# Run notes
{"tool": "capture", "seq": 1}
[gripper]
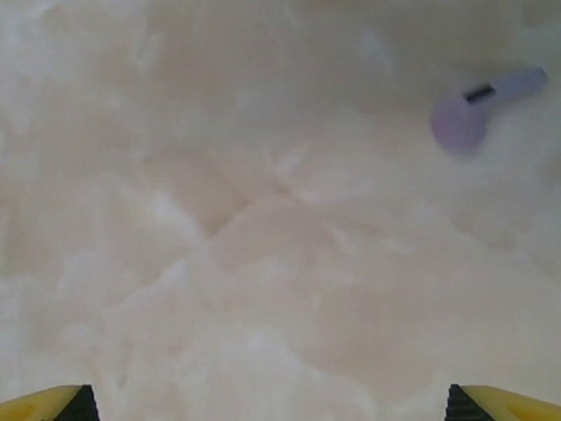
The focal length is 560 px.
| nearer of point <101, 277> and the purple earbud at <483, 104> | The purple earbud at <483, 104>. |
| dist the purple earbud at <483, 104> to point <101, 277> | 14.0 cm. |
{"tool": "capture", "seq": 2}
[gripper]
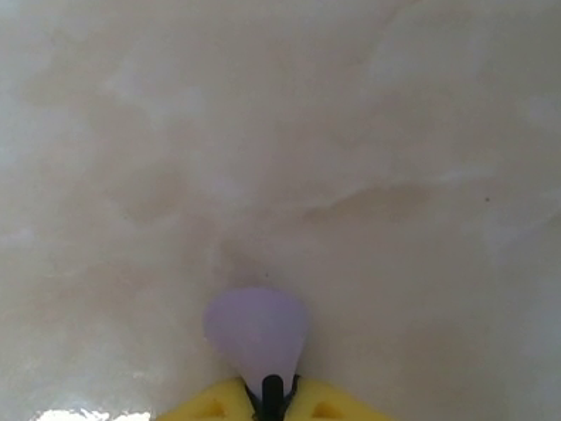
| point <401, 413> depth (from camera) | 9.6 cm. |
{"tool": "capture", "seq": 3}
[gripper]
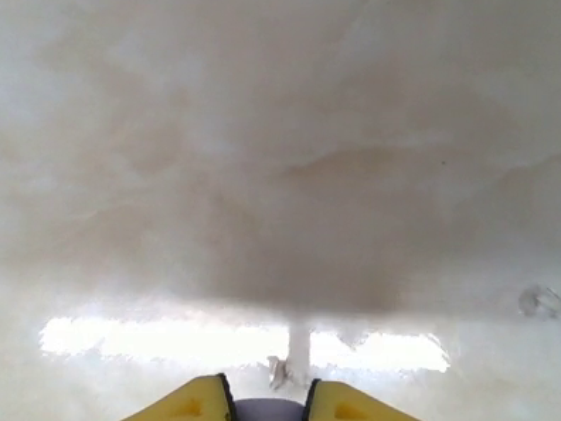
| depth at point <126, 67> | 10.3 cm. |
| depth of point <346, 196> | 10.7 cm. |
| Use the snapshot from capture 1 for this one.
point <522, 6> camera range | 15.9 cm. |
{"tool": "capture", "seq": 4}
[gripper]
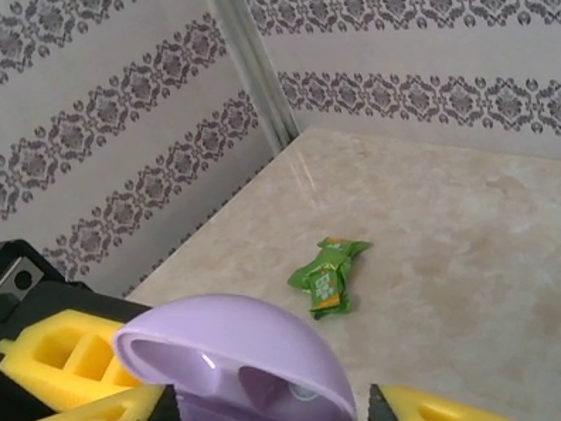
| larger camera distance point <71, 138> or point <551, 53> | Point <71, 138>. |
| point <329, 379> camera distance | 9.5 cm. |
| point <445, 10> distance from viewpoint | 61.7 cm. |
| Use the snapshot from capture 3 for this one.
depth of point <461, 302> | 11.2 cm. |
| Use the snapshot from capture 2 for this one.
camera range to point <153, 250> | 9.4 cm. |
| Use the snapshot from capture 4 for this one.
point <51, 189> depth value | 70.8 cm. |
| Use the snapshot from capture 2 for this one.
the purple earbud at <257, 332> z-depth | 9.3 cm. |
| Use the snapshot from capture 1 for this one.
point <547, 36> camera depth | 15.7 cm. |
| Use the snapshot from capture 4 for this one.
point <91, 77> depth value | 71.4 cm. |
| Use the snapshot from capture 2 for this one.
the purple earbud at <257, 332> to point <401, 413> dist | 2.9 cm. |
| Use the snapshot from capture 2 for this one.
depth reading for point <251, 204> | 9.2 cm. |
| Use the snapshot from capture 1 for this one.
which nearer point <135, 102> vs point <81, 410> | Point <81, 410>. |
